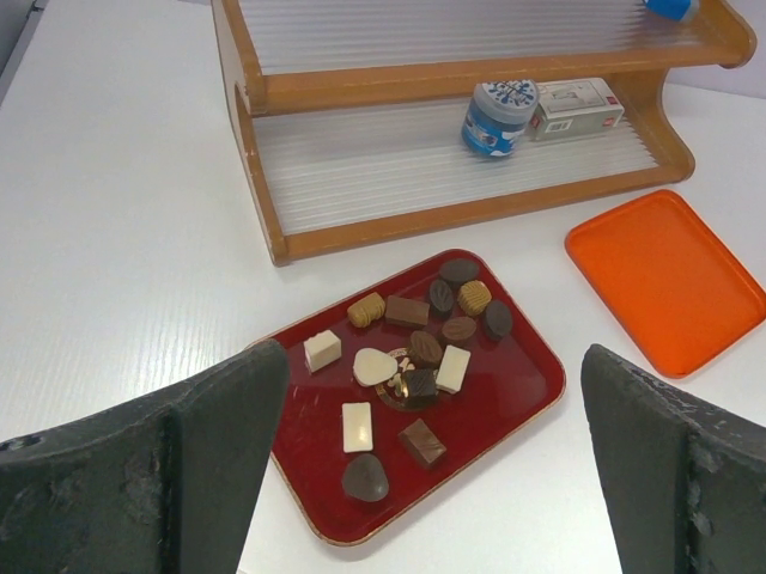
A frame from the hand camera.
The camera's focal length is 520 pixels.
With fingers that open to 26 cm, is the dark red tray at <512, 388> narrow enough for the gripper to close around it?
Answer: Yes.
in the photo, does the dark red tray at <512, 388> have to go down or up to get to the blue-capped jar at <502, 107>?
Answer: Up.
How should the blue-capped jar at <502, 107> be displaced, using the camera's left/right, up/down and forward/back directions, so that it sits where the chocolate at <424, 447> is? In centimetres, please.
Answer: 6.9 cm to the left, 29.7 cm down, 10.9 cm back.
